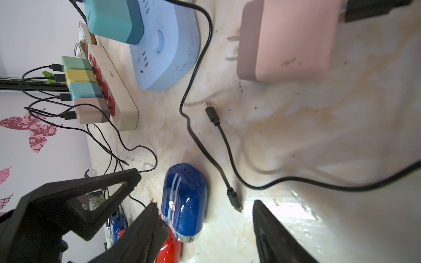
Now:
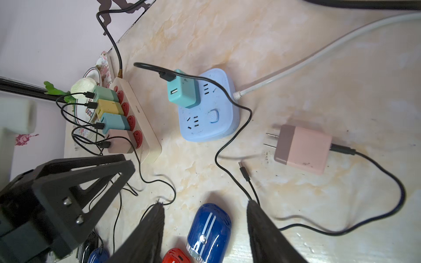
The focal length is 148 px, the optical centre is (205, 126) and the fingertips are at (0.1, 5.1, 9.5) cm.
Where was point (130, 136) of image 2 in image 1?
[101, 103]
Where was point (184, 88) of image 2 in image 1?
[103, 7]
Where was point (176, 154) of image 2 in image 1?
[149, 113]
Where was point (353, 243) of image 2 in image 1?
[397, 197]
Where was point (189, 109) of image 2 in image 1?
[136, 45]
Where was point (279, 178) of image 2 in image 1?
[260, 110]
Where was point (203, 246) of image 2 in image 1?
[172, 213]
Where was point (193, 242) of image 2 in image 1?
[165, 209]
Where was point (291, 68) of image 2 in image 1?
out of view
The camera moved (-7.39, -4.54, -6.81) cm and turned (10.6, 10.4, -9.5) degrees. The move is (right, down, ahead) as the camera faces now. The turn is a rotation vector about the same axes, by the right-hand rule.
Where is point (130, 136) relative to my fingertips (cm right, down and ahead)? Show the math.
Same point in image 1: (101, 103)
Lens distortion: small
With the camera's turn undone = (101, 103) rotated by (-10.6, -10.4, 9.5) degrees = (62, 108)
Parallax in x = 62 − 130 = -68 px
Pixels from centre = 62 − 205 = -143 px
Depth = (focal length × move right − pixels from centre × move ahead) / parallax = (148 × (-7.39) − (-143) × (-6.81)) / (-68) = (-1093.72 − 973.83) / (-68) = -2067.55 / (-68) = 30.4 cm
Right of the camera ≈ -15.3 cm
Down from the camera ≈ 1.9 cm
From the fingertips = (right, down, depth) − fingertips = (-15.3, 1.9, 30.4) − (0.1, 5.1, 9.5) = (-15.4, -3.2, 20.9) cm
Between the fingers? no
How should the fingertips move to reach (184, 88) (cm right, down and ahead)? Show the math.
Same point in image 1: (103, 7)
Lens distortion: small
With the camera's turn undone = (103, 7) rotated by (-10.6, -10.4, 9.5) degrees = (96, 18)
Parallax in x = 96 − 184 = -88 px
Pixels from centre = 96 − 205 = -109 px
Depth = (focal length × move right − pixels from centre × move ahead) / parallax = (148 × (-7.39) − (-109) × (-6.81)) / (-88) = (-1093.72 − 742.29) / (-88) = -1836.01 / (-88) = 20.9 cm
Right of the camera ≈ -2.9 cm
Down from the camera ≈ -5.0 cm
From the fingertips = (right, down, depth) − fingertips = (-2.9, -5.0, 20.9) − (0.1, 5.1, 9.5) = (-3.0, -10.1, 11.4) cm
Between the fingers? no
